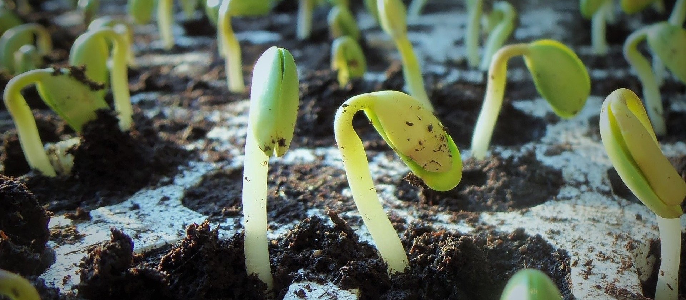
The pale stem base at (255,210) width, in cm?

0.5 cm

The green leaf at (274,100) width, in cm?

0.9 cm

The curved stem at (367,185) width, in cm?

0.5 cm

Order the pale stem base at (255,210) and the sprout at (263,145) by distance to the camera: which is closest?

the sprout

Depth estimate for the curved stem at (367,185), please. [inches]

6.9 in

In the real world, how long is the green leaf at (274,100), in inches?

0.8 in

